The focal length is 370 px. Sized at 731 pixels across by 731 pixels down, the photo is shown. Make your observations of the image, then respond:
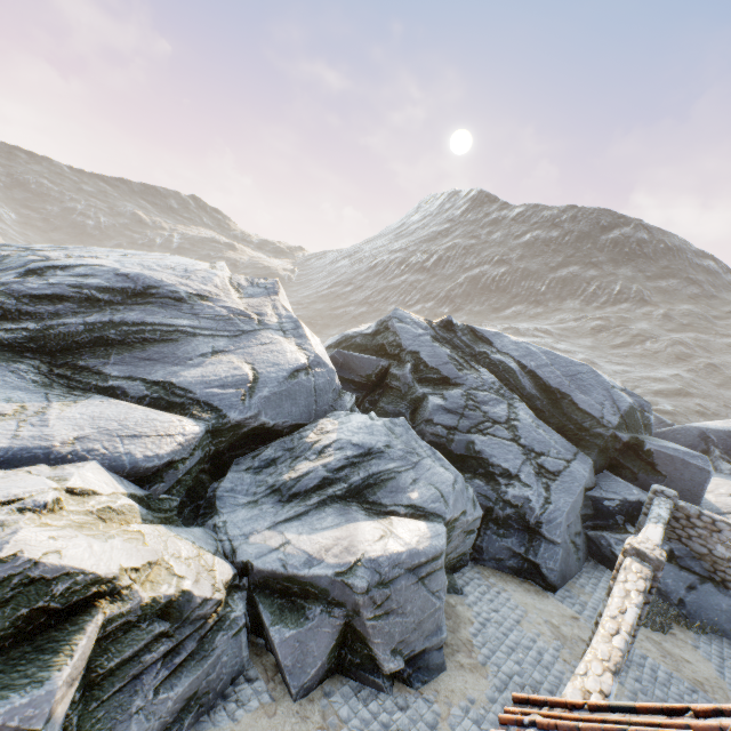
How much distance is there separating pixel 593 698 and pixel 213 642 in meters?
5.67

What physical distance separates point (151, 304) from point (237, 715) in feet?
37.5

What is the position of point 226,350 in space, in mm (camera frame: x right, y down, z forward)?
(-4616, -513, 12156)

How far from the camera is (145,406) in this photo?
31.7 feet

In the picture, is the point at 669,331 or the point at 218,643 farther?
the point at 669,331

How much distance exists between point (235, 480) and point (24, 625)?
558 centimetres

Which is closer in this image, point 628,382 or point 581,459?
point 581,459

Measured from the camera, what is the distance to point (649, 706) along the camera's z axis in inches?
132

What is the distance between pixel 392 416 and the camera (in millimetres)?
15898

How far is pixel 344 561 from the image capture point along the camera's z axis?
7.21 m

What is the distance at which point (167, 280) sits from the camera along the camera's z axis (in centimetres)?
1348

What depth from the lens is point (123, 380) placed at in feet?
32.7

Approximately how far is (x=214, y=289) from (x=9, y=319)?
6160 mm

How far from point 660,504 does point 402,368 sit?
10.1 metres

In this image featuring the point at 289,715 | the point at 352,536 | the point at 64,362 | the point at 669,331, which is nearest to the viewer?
the point at 289,715

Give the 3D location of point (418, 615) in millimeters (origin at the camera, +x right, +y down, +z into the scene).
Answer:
(1082, 5084, 7445)

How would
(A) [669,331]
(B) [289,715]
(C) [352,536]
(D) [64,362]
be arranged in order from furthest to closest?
1. (A) [669,331]
2. (D) [64,362]
3. (C) [352,536]
4. (B) [289,715]

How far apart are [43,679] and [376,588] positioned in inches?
197

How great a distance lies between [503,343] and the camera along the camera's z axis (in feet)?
58.2

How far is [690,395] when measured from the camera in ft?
125

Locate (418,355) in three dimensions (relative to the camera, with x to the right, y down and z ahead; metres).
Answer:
(2.39, -0.44, 16.47)

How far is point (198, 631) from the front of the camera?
5988 millimetres

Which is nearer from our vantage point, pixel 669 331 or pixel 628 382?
pixel 628 382
